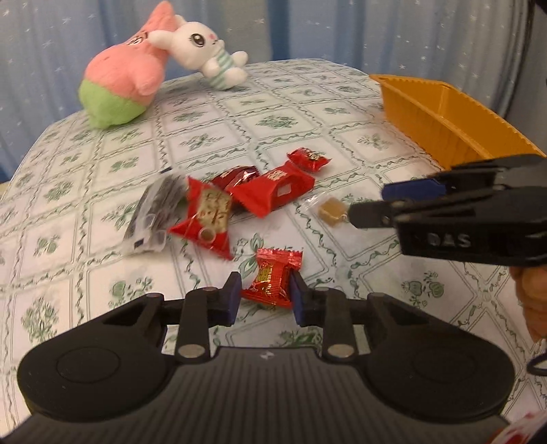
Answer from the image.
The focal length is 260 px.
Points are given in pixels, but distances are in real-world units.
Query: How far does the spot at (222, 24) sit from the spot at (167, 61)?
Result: 30.1 cm.
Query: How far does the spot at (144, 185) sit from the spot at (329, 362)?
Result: 24.5 cm.
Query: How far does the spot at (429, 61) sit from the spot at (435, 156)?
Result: 69.7 cm.
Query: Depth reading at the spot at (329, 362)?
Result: 5.8 cm.
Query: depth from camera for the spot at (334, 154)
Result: 27.4 cm.
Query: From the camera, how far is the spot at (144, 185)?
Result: 24.3 cm.
